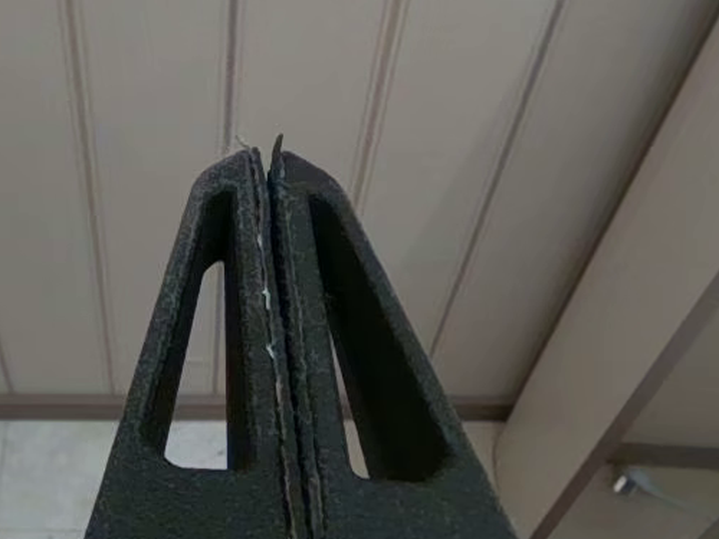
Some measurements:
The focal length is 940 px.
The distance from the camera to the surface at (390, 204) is 35.4 in.
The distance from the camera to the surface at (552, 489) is 40.3 in.
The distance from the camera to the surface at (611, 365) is 35.3 in.
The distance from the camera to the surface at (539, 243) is 38.0 in.
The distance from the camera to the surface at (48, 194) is 32.9 in.
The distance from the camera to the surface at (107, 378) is 43.0 in.
